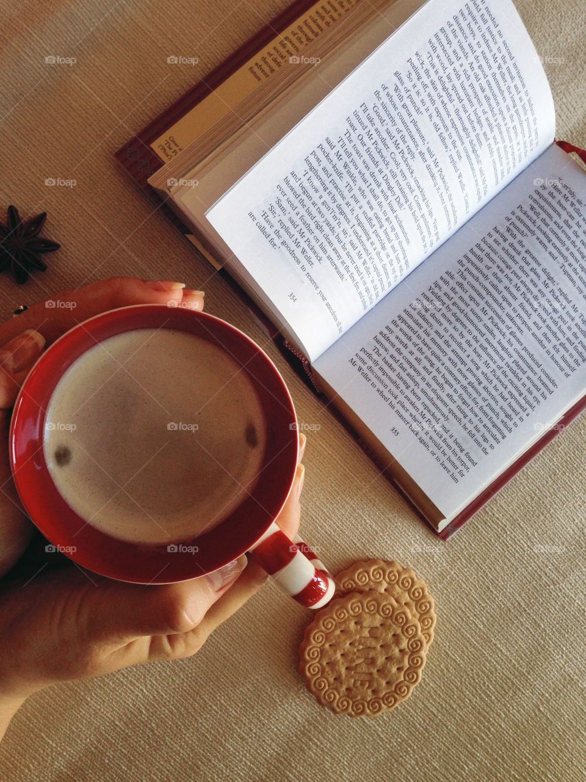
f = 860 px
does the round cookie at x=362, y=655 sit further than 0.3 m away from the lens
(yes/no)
yes

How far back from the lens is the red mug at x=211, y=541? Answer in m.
0.311 m

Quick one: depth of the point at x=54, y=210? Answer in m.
0.365 m

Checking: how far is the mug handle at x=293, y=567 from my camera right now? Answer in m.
0.300 m

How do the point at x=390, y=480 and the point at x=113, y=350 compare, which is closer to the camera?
the point at x=113, y=350

